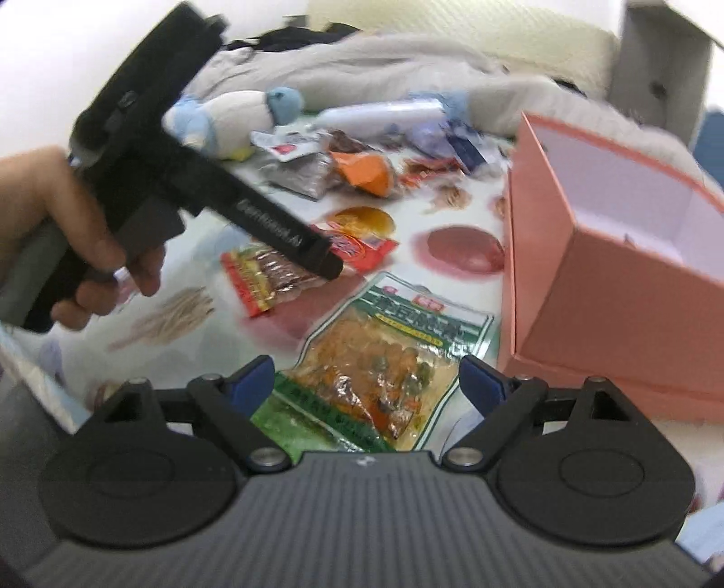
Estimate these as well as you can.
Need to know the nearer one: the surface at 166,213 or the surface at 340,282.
The surface at 166,213.
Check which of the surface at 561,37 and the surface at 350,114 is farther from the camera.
The surface at 561,37.
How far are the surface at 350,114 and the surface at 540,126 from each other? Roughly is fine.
30 cm.
